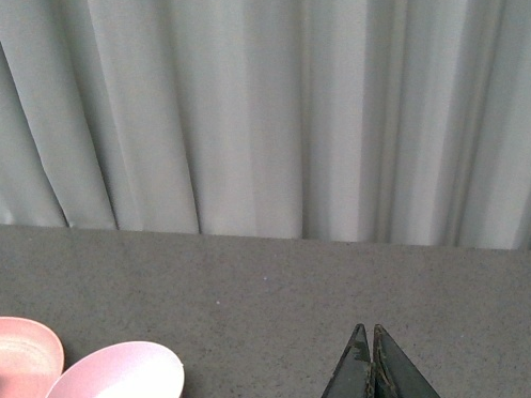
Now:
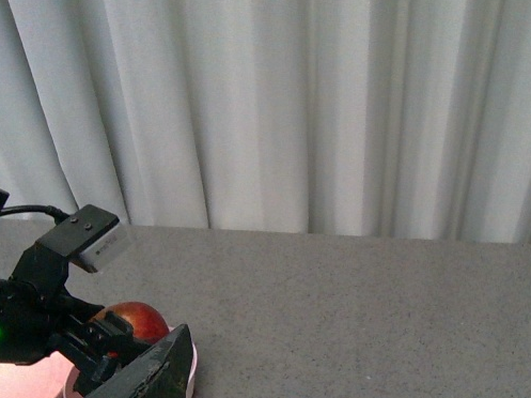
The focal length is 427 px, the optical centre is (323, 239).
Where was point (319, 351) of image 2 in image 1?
[314, 366]
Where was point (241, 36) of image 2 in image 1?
[233, 35]
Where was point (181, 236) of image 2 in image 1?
[170, 242]
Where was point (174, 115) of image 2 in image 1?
[162, 116]
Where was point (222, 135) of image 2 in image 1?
[213, 137]
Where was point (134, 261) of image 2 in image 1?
[120, 269]
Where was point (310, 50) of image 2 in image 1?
[304, 50]
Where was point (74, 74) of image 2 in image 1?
[56, 73]
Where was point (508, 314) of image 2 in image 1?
[509, 325]
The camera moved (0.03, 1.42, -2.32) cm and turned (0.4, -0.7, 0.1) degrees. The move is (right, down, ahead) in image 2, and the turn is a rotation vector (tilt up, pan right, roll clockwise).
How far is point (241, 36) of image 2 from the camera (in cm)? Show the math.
Same point in image 1: (233, 35)
Lens distortion: small
With the camera's turn undone = (233, 35) rotated by (-0.4, 0.7, -0.1) degrees = (238, 39)
Parallax in x = 238 - 241 = -3 px, too small to triangulate
Depth ≈ 57.6 cm
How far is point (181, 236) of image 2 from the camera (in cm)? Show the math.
Same point in image 1: (170, 242)
Lens distortion: small
With the camera's turn undone = (170, 242) rotated by (-0.4, 0.7, -0.1) degrees = (176, 245)
Parallax in y = 245 - 236 = 9 px, too small to triangulate
Depth ≈ 72.0 cm
